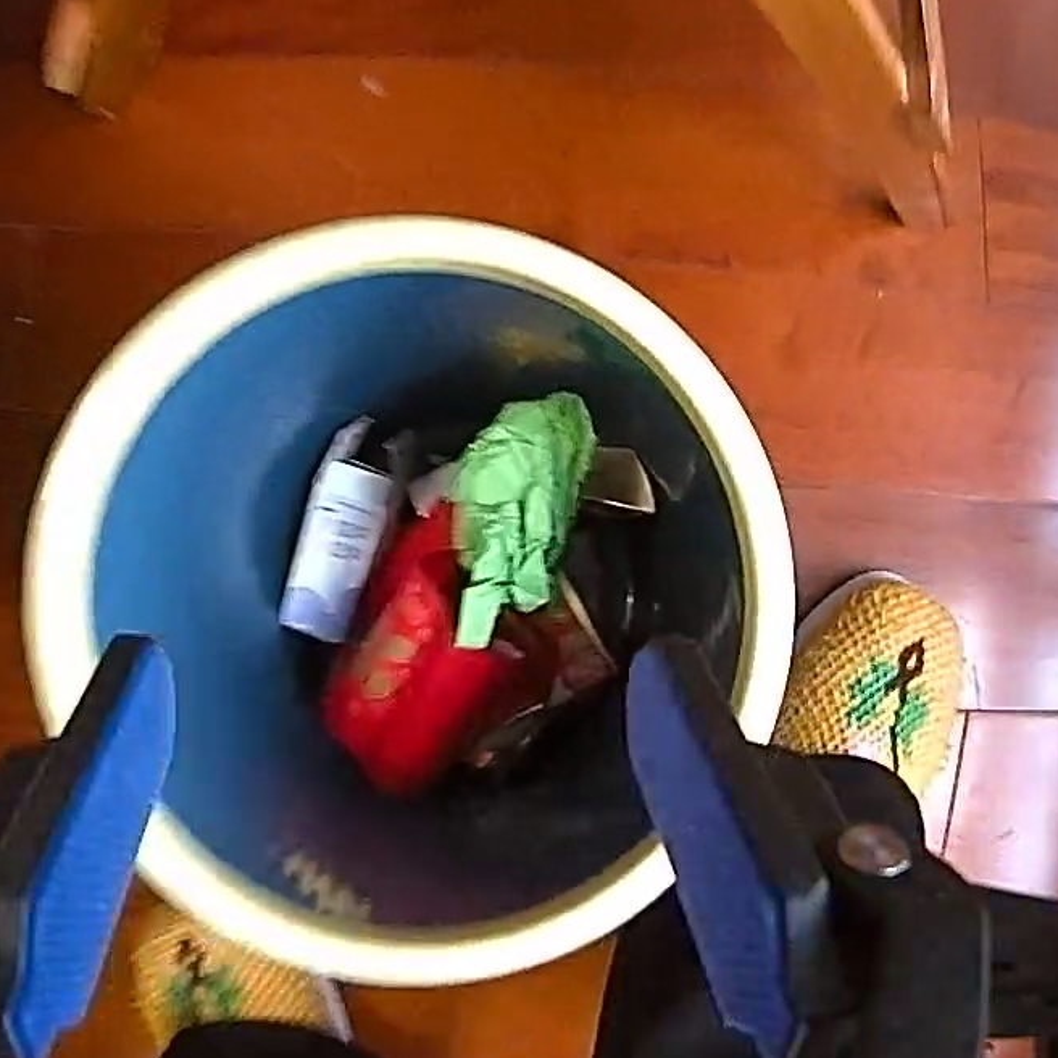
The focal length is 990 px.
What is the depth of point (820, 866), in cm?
7.3
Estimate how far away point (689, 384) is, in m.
0.287
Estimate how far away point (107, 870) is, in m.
0.089
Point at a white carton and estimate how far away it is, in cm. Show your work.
Pixel: (339, 537)
Edges: (301, 635), (367, 463)
Size in the image = sqrt((367 - 301)**2 + (635 - 463)**2) = 184 px
Real size ~ 8.6 cm
Distance = focal length * real size / size in the image = 990 * 8.6 / 184 = 46.3 cm
